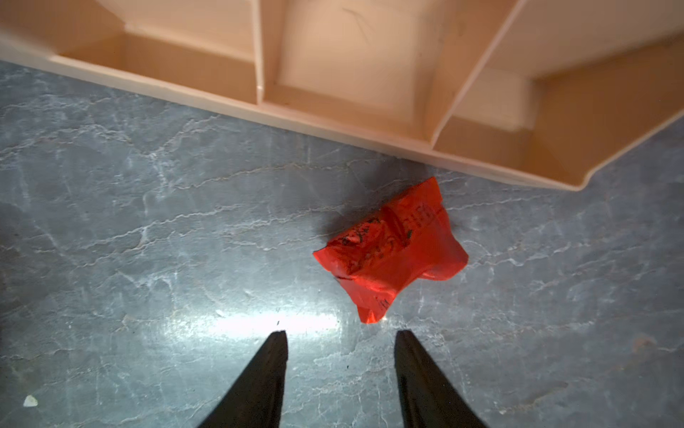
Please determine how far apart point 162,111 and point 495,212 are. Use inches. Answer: approximately 8.9 inches
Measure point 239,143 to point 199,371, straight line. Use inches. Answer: approximately 5.9 inches
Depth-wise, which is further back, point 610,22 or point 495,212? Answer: point 495,212
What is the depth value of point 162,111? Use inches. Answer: approximately 5.7 inches
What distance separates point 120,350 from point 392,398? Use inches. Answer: approximately 7.7 inches
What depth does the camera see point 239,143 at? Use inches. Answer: approximately 5.9 inches
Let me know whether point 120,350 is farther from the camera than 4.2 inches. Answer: yes
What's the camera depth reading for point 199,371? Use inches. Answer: approximately 6.6 inches
